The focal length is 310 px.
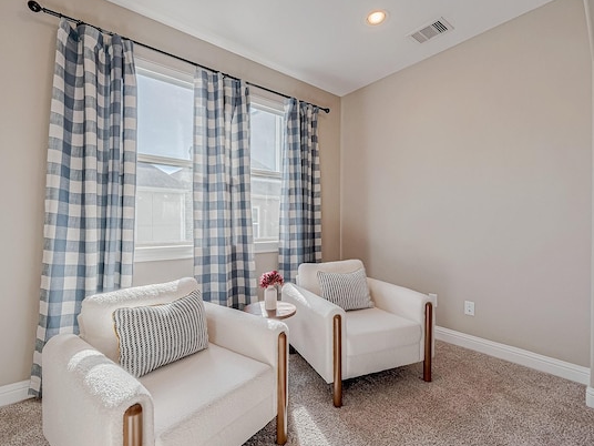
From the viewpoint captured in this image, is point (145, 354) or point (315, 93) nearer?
point (145, 354)

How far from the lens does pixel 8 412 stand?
1.67 m

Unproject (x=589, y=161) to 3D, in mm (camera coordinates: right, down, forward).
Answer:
(1954, -412, 2208)

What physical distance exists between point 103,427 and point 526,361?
9.30 ft

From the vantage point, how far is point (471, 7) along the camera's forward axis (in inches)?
93.9

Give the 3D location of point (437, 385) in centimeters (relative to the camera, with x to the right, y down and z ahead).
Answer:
(94, 110, 214)

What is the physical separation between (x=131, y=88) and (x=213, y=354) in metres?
1.87

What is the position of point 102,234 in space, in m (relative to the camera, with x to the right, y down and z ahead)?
(-1.32, 0.08, 2.02)

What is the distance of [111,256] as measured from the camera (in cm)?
201

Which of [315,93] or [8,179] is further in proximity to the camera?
[315,93]

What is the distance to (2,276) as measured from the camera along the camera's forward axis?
1735 millimetres

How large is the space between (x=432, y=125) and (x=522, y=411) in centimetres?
233

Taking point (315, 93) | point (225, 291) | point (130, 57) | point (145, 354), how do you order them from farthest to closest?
point (315, 93) → point (225, 291) → point (130, 57) → point (145, 354)

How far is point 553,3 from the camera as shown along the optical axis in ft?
7.68

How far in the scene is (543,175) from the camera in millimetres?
2389

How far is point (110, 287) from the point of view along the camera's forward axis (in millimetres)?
1998

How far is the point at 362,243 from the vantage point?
365 cm

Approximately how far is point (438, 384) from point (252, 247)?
5.78ft

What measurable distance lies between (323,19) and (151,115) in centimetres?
156

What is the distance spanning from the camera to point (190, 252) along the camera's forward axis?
8.42ft

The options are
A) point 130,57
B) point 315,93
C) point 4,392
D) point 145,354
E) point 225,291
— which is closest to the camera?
point 145,354

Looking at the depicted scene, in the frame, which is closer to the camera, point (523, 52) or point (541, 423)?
point (541, 423)

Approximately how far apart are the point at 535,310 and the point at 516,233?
58 cm
